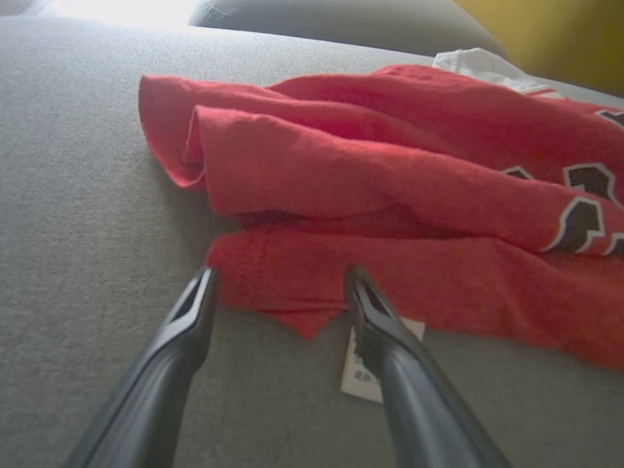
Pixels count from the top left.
Does point x=585, y=301 appear deeper in the image than point x=233, y=62? Yes or no? -> No.
How far is point x=617, y=234 from me, looking through this camera? -> Approximately 14.3 cm.
Now find how far point x=608, y=81 is from the garment @ x=416, y=194. -> Approximately 68.5 cm.
